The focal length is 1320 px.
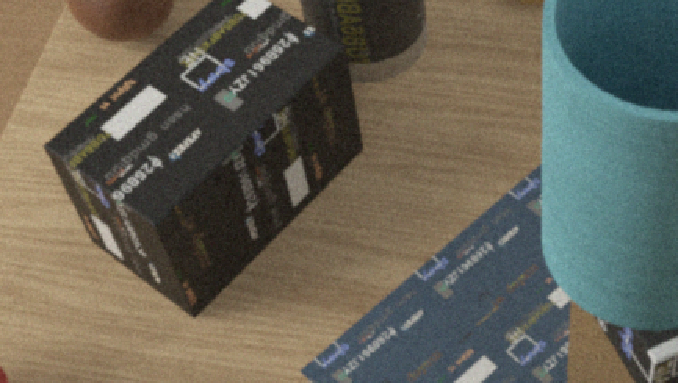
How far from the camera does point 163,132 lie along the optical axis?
1.862 feet

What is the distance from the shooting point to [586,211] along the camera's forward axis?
0.37 meters

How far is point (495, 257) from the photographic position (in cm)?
57.1

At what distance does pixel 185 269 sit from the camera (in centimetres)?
57.7

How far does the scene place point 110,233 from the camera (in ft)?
1.97

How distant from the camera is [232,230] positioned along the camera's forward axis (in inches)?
23.24
